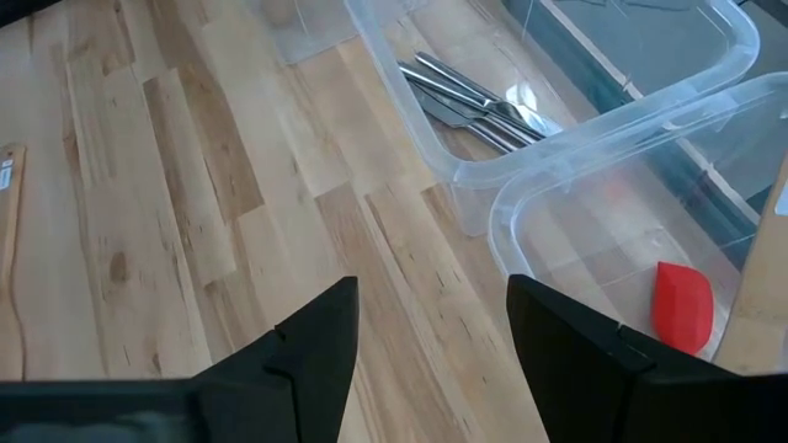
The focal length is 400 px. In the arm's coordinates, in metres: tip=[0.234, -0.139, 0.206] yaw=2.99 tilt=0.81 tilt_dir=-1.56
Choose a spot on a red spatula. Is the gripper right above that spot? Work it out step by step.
Red spatula: at (682, 305)
Where the gripper would land: (459, 365)
Offset right in the image: about 0.163 m
Offset up in the image: about 0.038 m
Image right, in the arm's axes = (cos(yaw), sin(yaw)) = (cos(2.99), sin(2.99)) = (-0.989, 0.151)
Image up, in the arm's axes = (-sin(yaw), cos(yaw)) = (-0.151, -0.989)
Move = offset right * image right + offset up * image up = 0.163 * (-0.989, 0.151) + 0.038 * (-0.151, -0.989) = (-0.167, -0.013) m
Target = tip + move = (0.234, -0.139) + (-0.167, -0.013) = (0.067, -0.152) m
Length of the move = sqrt((-0.167)^2 + (-0.013)^2) = 0.168 m
Lined up (within 0.02 m)? 0.168 >= 0.02, so no
